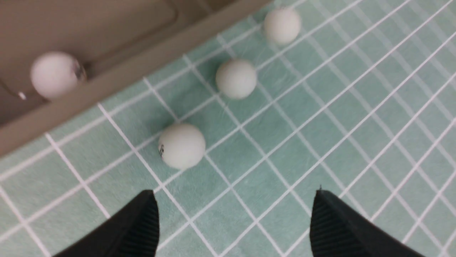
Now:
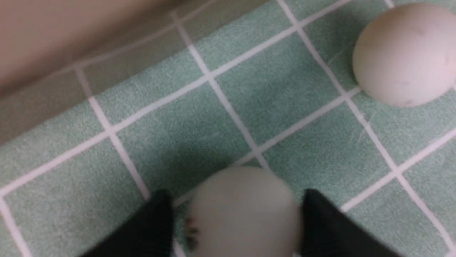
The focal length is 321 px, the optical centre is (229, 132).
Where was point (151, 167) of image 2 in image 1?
[129, 130]
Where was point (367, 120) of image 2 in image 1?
[226, 105]
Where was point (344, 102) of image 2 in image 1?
[215, 98]
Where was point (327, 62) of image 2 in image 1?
[207, 81]
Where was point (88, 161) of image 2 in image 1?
[100, 129]
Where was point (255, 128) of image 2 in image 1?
[176, 111]
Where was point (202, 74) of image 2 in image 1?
[149, 88]
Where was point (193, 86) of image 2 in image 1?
[145, 94]
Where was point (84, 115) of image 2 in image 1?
[94, 109]
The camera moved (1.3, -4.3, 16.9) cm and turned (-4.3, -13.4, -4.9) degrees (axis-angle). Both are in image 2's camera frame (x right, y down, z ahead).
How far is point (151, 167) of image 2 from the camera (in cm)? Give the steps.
Same point in image 1: (129, 130)
Lens distortion: small
Corrected for the turn = (129, 130) rotated by (4.3, 13.4, 4.9) degrees = (208, 101)
Parallax in y = 101 − 167 = -66 px
Pixels from centre = 101 − 132 = -31 px
Depth = (focal length × move down − pixels from centre × move ahead) / parallax = (321 × (-4.3) − (-31) × 16.9) / (-66) = (-1380.3 − (-523.9)) / (-66) = -856.4 / (-66) = 13.0 cm
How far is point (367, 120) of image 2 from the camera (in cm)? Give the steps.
Same point in image 1: (226, 105)
Lens distortion: small
Corrected for the turn = (226, 105) rotated by (4.3, 13.4, 4.9) degrees = (306, 83)
Parallax in x = 306 − 367 = -61 px
Pixels from centre = 306 − 229 = 77 px
Depth = (focal length × move right − pixels from centre × move ahead) / parallax = (321 × 1.3 − 77 × 16.9) / (-61) = (417.3 − 1301.3) / (-61) = -884 / (-61) = 14.5 cm
